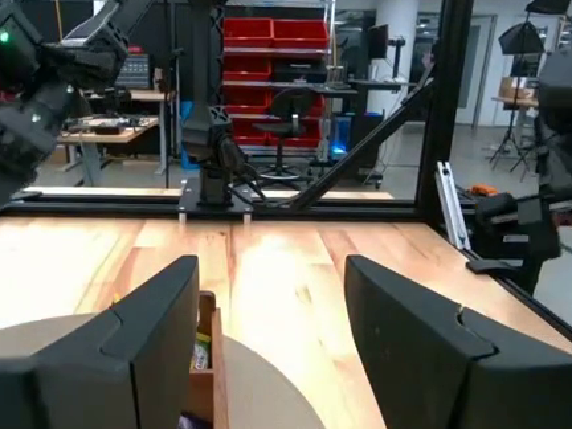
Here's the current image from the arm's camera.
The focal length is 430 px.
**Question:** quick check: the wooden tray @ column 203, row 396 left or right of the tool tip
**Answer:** Left

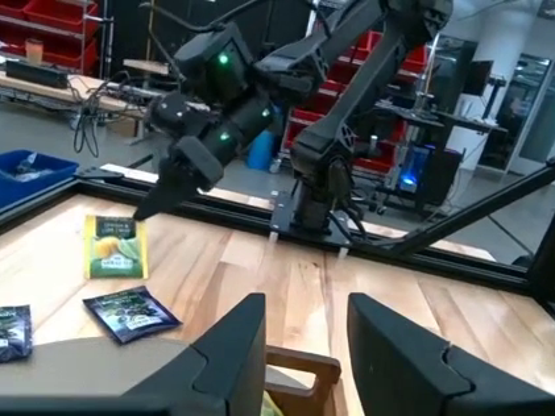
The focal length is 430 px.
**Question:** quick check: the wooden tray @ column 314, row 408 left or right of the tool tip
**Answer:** Right

